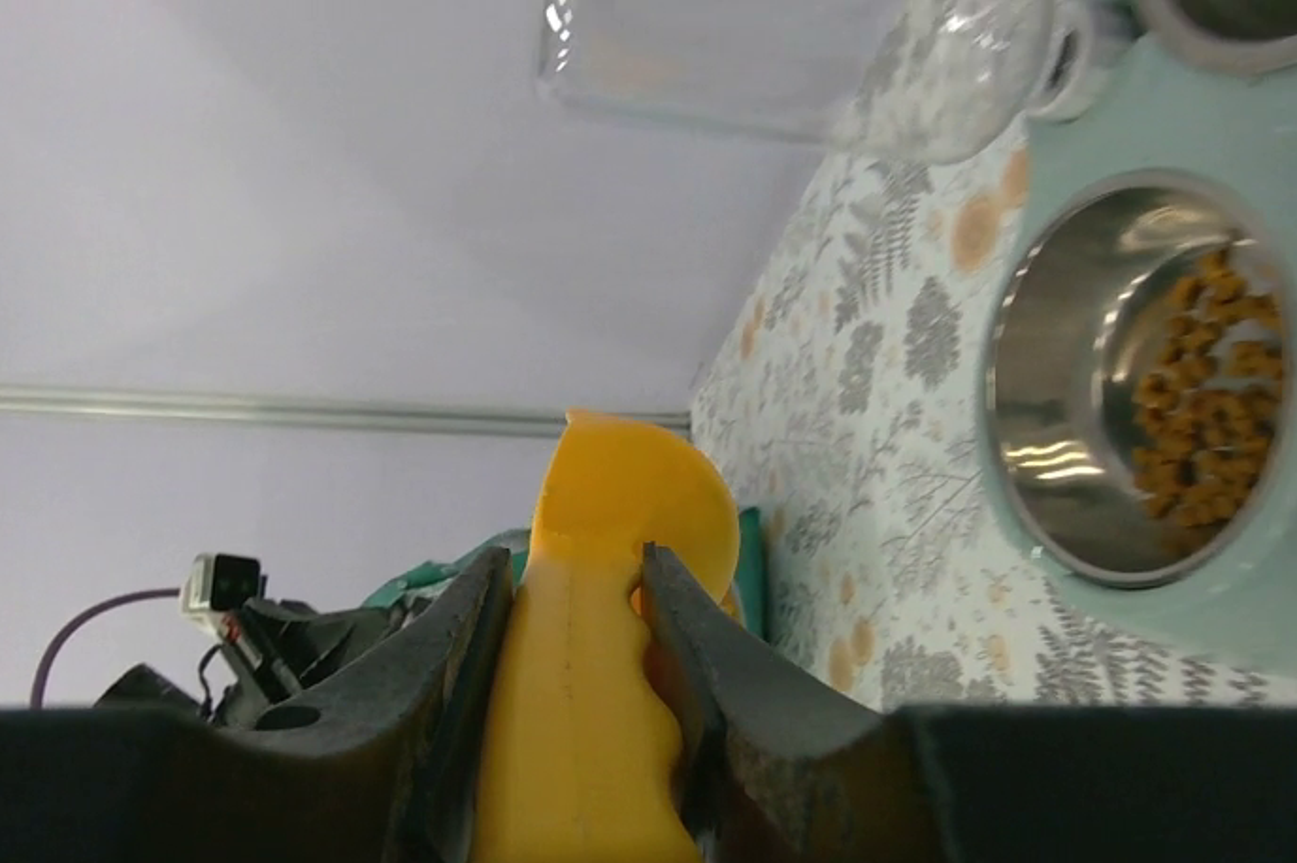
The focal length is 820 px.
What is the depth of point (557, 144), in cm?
63.2
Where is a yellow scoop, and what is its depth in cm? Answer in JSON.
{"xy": [581, 837], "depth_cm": 6.9}
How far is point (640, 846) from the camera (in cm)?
6.9
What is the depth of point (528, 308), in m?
0.85
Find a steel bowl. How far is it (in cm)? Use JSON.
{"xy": [1081, 319], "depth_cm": 27.4}
